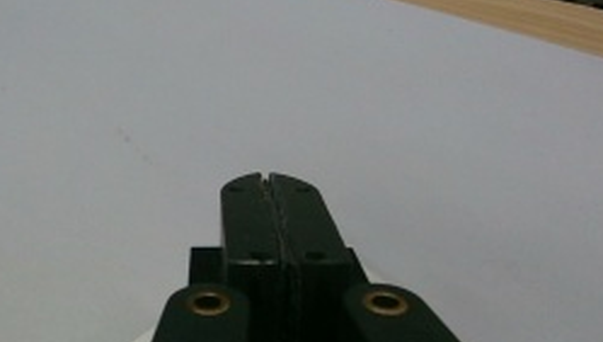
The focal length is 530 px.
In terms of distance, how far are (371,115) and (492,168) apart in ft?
0.172

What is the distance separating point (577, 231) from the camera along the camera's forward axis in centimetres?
19.3

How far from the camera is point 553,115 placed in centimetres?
24.0

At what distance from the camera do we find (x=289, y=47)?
27.1 cm

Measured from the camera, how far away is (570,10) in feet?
1.152

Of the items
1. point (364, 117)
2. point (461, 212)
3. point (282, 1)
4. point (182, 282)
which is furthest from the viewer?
point (282, 1)

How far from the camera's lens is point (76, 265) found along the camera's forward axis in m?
0.166

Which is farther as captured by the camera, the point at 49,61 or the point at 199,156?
the point at 49,61

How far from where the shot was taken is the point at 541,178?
21.2 cm

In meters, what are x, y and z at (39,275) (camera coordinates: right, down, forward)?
(-0.086, 0.035, 0.162)

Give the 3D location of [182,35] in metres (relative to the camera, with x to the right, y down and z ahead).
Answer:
(-0.064, -0.073, 0.277)

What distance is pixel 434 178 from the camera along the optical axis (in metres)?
0.208

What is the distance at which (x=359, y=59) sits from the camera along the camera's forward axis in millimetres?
265

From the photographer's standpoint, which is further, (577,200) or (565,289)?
(577,200)

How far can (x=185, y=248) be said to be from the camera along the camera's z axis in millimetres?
175

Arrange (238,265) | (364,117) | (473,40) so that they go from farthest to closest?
1. (473,40)
2. (364,117)
3. (238,265)

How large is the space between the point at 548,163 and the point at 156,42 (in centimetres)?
18.9

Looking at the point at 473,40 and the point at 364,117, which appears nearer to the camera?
the point at 364,117

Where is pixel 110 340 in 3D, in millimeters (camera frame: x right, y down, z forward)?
(-56, 50, 148)

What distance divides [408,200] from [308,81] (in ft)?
0.268

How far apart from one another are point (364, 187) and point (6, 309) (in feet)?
0.428

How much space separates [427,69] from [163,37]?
0.442 feet

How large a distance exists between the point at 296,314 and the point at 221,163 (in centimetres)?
13.8
